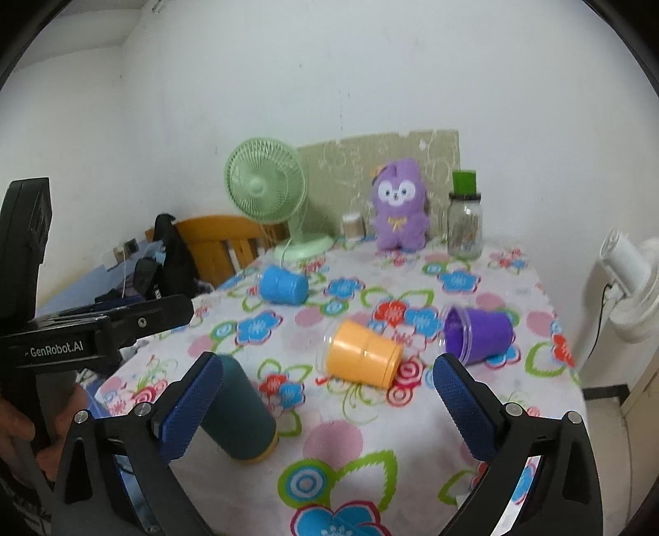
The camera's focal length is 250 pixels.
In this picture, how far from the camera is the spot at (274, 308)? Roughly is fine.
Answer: 46 centimeters.
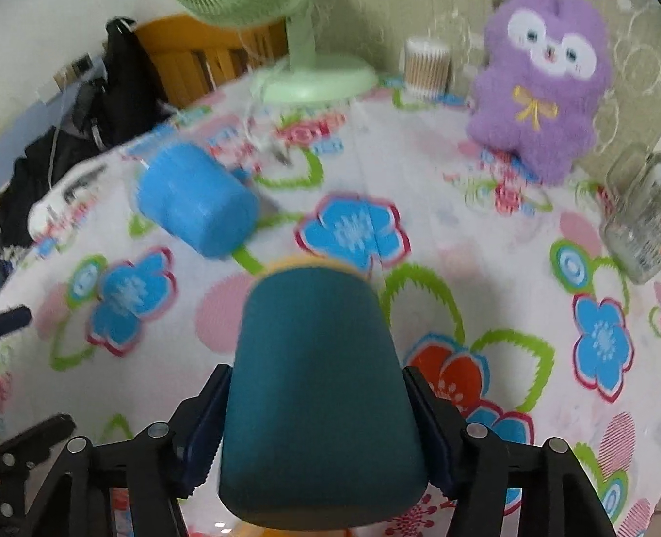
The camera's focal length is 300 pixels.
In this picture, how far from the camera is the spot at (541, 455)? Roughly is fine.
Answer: 6 centimeters.
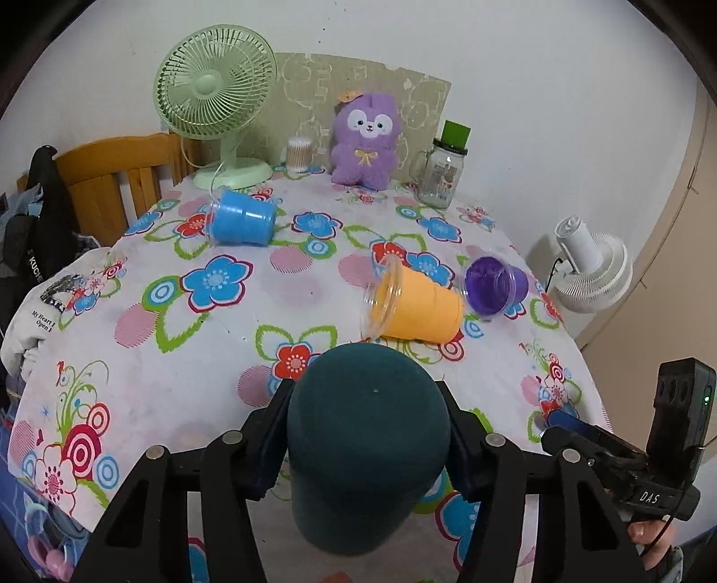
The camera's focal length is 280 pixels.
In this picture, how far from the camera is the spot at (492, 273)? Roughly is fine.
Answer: 32 centimeters.
